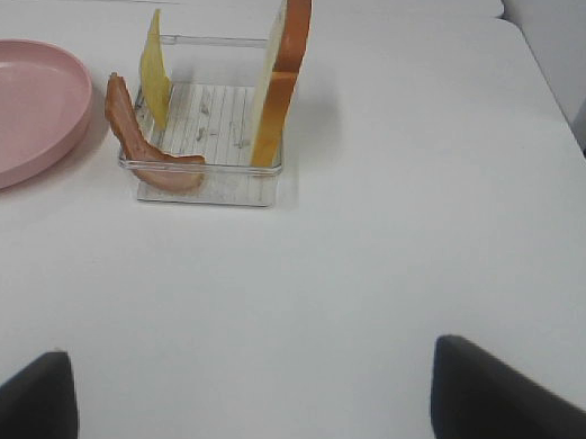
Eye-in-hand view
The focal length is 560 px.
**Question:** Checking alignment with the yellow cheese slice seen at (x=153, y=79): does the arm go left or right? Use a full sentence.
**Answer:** Relative to my fingers, the yellow cheese slice seen at (x=153, y=79) is on my left.

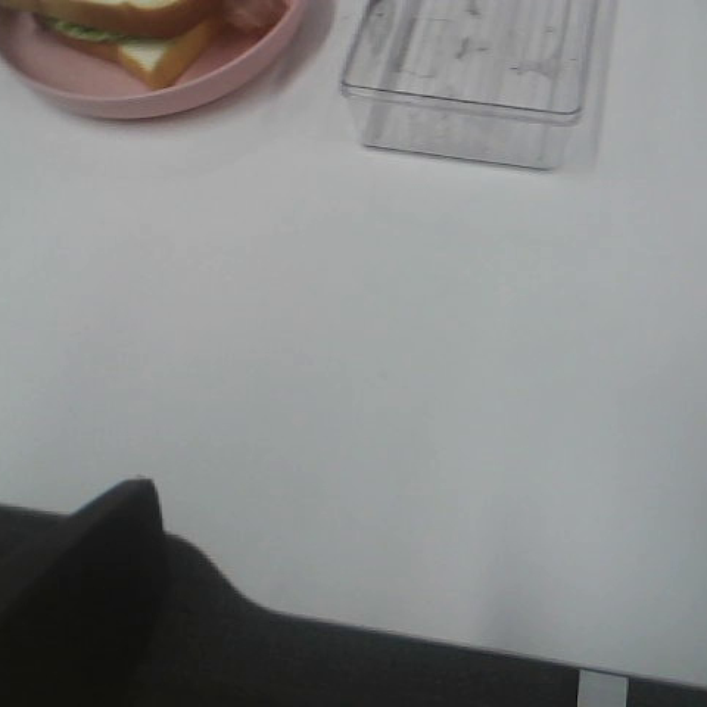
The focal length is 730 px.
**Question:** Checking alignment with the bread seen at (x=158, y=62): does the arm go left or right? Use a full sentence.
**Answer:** Relative to my fingers, the bread seen at (x=158, y=62) is on my left.

